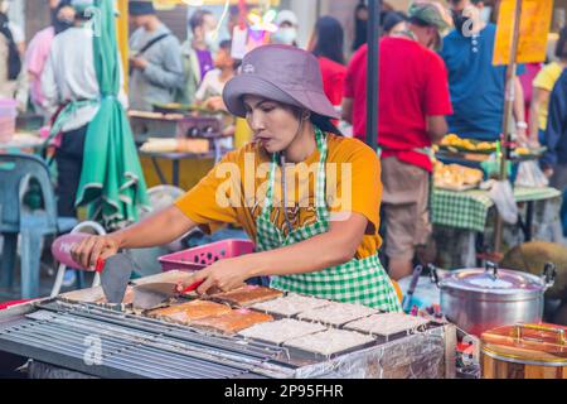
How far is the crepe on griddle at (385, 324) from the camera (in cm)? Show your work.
Edges: (350, 329), (422, 318)
Actual size ≈ 17.9 cm
Apparent size = sqrt((422 - 350)^2 + (329 - 318)^2) = 73 px
Focal length ≈ 920 px
Depth = focal length * actual size / apparent size = 920 * 17.9 / 73 = 225.6 cm
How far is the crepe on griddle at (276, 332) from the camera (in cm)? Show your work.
Edges: (237, 333), (327, 328)
Actual size ≈ 21.5 cm
Apparent size = sqrt((327 - 237)^2 + (333 - 328)^2) = 90 px
Depth = focal length * actual size / apparent size = 920 * 21.5 / 90 = 219.8 cm
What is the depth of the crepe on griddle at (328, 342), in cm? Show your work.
Edges: (283, 344), (375, 338)
Actual size ≈ 21.1 cm
Apparent size = sqrt((375 - 283)^2 + (344 - 338)^2) = 92 px
Depth = focal length * actual size / apparent size = 920 * 21.1 / 92 = 211.0 cm
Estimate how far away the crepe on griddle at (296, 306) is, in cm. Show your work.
Edges: (251, 306), (331, 301)
Actual size ≈ 21.5 cm
Apparent size = sqrt((331 - 251)^2 + (306 - 301)^2) = 80 px
Depth = focal length * actual size / apparent size = 920 * 21.5 / 80 = 247.2 cm
